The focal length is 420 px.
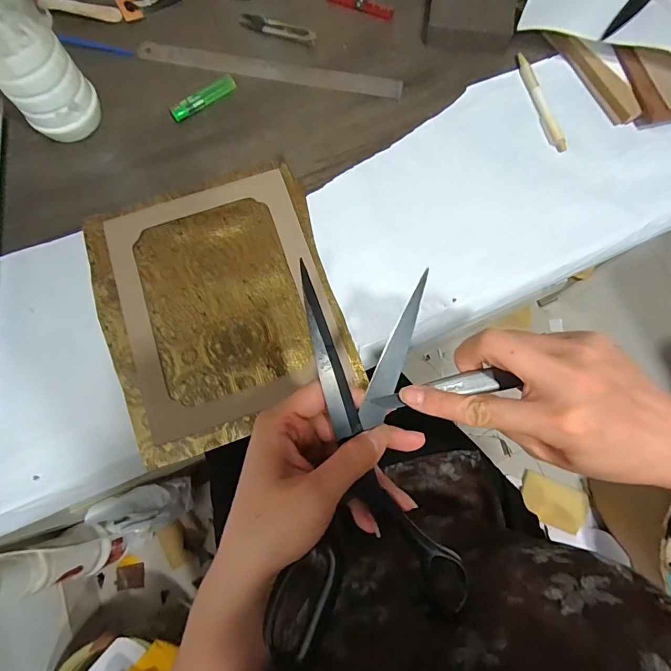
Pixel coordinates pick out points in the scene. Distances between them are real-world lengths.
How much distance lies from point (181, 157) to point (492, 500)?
1.725 feet

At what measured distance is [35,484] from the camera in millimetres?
389

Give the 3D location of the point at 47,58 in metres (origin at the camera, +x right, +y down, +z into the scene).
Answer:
(-0.272, -0.262, 0.395)

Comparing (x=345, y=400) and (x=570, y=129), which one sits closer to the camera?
(x=345, y=400)

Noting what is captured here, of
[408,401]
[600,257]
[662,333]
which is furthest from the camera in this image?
[662,333]

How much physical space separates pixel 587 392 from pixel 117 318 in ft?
1.358

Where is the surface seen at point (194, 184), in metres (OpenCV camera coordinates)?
(-0.158, -0.169, 0.468)

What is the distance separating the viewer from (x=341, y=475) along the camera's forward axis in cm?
23.1

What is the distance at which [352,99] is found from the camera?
493mm

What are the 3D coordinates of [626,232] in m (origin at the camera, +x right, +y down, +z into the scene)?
(0.314, -0.112, 0.452)

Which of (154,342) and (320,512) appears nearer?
(320,512)

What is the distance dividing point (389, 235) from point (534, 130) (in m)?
0.212

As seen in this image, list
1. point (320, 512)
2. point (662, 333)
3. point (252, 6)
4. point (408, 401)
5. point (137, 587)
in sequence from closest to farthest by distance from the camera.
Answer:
point (320, 512), point (408, 401), point (252, 6), point (137, 587), point (662, 333)

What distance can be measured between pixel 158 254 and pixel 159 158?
0.121 meters

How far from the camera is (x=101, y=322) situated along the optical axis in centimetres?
42.6

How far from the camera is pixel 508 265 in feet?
1.452

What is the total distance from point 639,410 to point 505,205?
11.22 inches

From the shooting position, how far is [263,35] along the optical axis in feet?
1.704

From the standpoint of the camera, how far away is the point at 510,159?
1.525ft

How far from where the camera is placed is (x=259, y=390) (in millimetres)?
409

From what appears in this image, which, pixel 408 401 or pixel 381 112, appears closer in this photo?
pixel 408 401

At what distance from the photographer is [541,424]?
0.729 ft

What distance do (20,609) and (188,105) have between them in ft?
3.068
